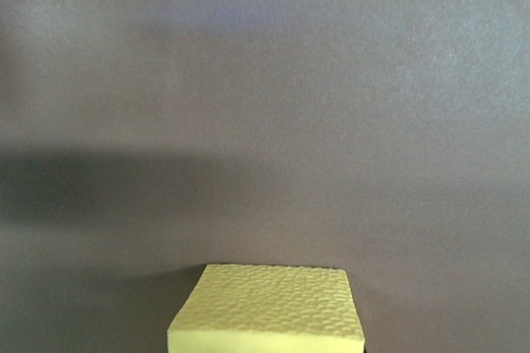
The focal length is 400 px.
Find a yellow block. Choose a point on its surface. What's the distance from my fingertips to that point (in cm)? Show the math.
Where the fingertips would meet: pixel (272, 337), depth ≈ 16.4 cm
Yellow block: pixel (266, 340), depth ≈ 11.3 cm
Ahead = object depth − fingertip depth = 11.3 − 16.4 = -5.1 cm
Right of the fingertips ≈ 0.2 cm
Down from the fingertips ≈ -1.8 cm
Total distance = √(ahead² + right² + down²) = √((-5.1)² + 0.2² + (-1.8)²) = 5.4 cm
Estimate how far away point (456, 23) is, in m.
0.15
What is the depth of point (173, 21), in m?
0.15
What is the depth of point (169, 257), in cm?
17.3
